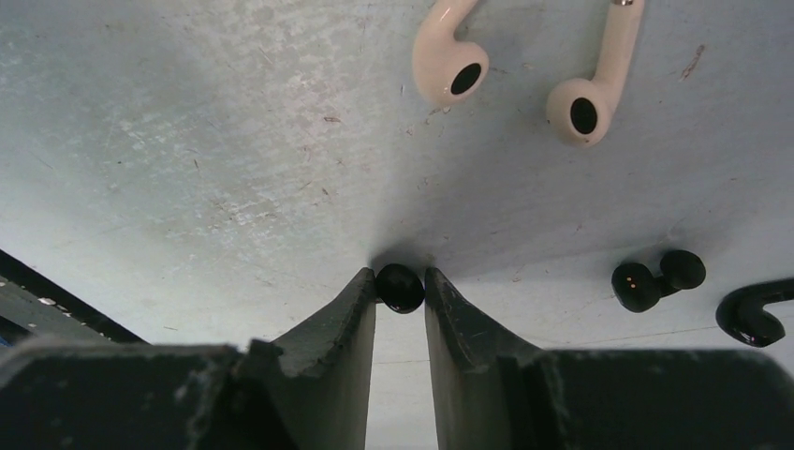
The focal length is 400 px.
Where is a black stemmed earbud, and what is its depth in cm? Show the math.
Position in the image: (398, 283)
Edges: (383, 268), (416, 307)
Size in pixels = √((416 - 383)² + (307 - 268)²) = 51 px
Real size ≈ 1.8 cm
Depth = focal length × real size / size in pixels = 400 × 1.8 / 51 = 14.1 cm
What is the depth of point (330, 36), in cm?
9.0
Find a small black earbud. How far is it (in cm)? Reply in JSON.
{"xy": [640, 288], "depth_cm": 12.7}
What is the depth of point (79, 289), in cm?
17.9
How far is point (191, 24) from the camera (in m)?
0.090
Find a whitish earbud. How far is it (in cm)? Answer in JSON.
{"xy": [450, 61], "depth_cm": 7.7}
